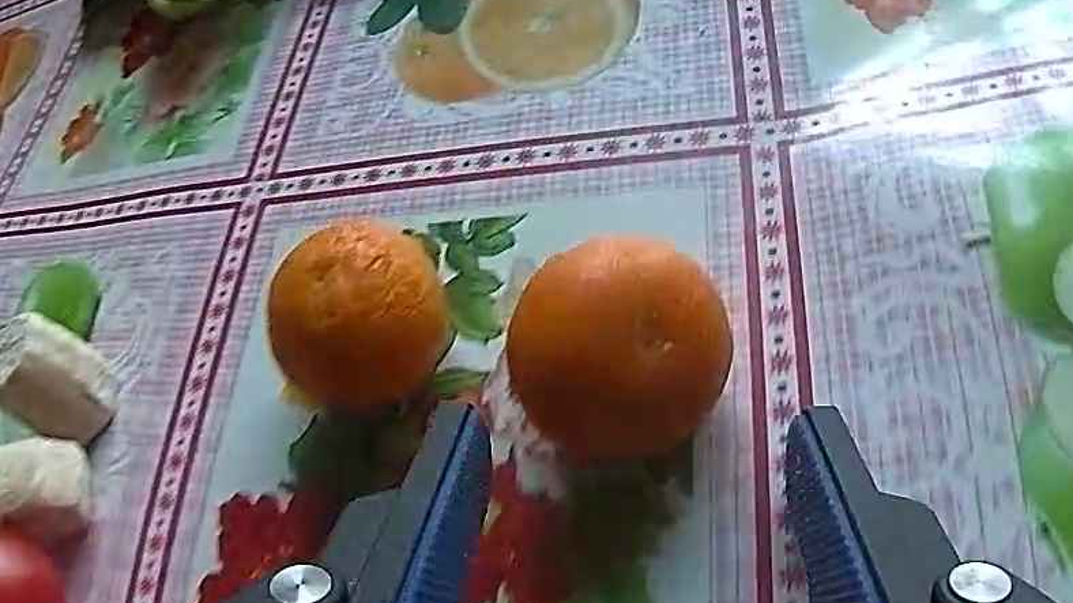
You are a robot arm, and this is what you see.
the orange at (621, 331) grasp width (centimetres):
3
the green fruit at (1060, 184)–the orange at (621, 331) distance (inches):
3
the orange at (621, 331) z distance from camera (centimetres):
12
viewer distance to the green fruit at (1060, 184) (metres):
0.14
